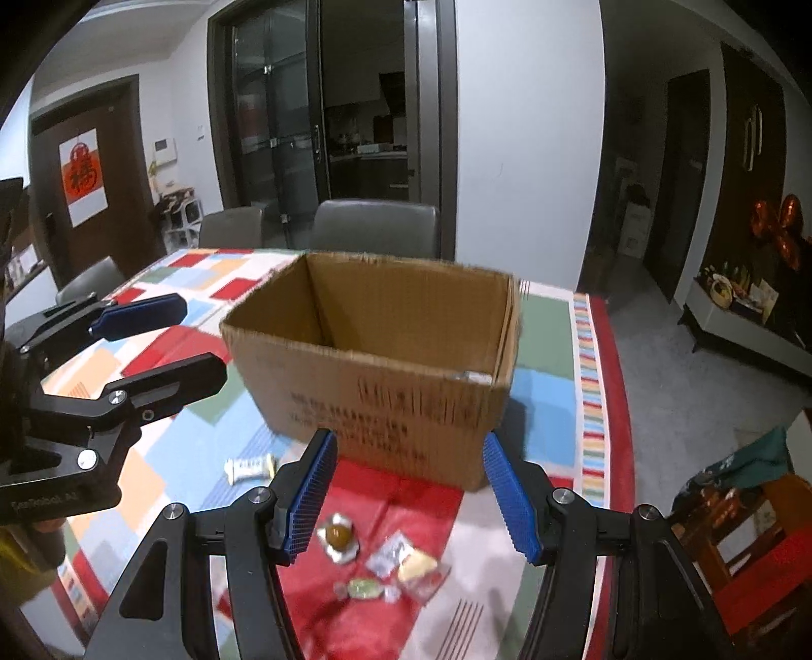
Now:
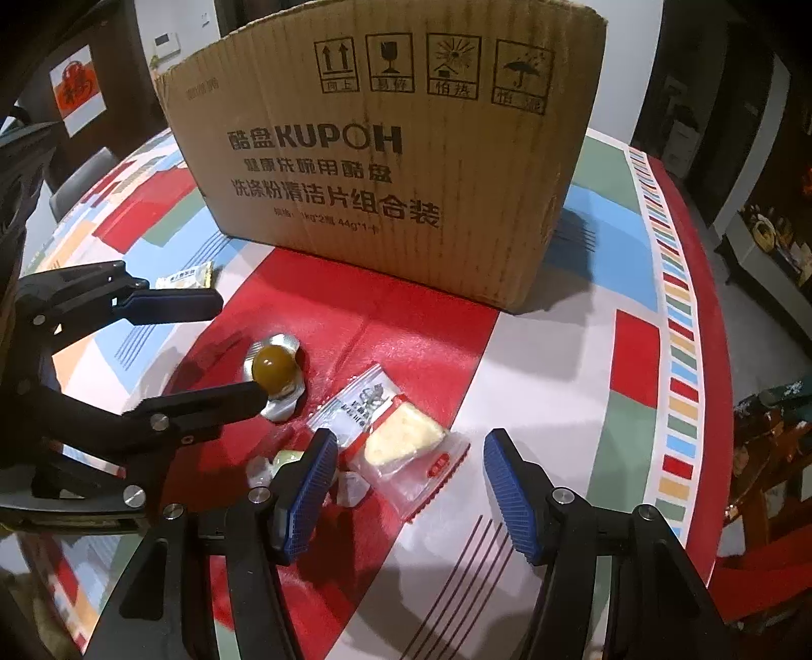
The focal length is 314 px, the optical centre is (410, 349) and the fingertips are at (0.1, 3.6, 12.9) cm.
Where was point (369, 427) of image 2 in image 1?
[398, 564]
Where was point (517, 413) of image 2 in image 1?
[477, 550]
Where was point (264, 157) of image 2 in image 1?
[318, 412]
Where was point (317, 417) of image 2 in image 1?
[369, 561]
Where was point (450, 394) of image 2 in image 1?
[439, 543]
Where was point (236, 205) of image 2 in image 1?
[290, 423]
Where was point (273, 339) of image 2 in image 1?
[334, 519]
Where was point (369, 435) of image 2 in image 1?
[399, 567]
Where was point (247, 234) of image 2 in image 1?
[293, 435]
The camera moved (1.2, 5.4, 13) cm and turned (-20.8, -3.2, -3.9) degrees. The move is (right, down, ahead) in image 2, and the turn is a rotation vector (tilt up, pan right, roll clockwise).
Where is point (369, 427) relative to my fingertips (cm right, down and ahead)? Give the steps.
In image 1: (398, 564)
Lens distortion: too large to triangulate
Depth ≈ 12.8 cm
Right of the camera = (x - centre x) × depth / focal length = (369 - 410) × 12.8 / 314 = -1.7 cm
Down from the camera = (y - centre y) × depth / focal length = (427 - 349) × 12.8 / 314 = 3.2 cm
Offset = (right, down, depth) - fingertips = (-1.7, 3.2, 12.8) - (0.1, 3.6, 12.9) = (-1.8, -0.4, -0.1) cm
Between the fingers? yes
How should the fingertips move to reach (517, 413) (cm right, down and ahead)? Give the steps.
In image 1: (477, 550)
Lens distortion: too large to triangulate
Depth ≈ 13.7 cm
Right of the camera ≈ 4.9 cm
Down from the camera ≈ 2.9 cm
Offset = (right, down, depth) - fingertips = (4.9, 2.9, 13.7) - (0.1, 3.6, 12.9) = (4.8, -0.7, 0.8) cm
Between the fingers? maybe
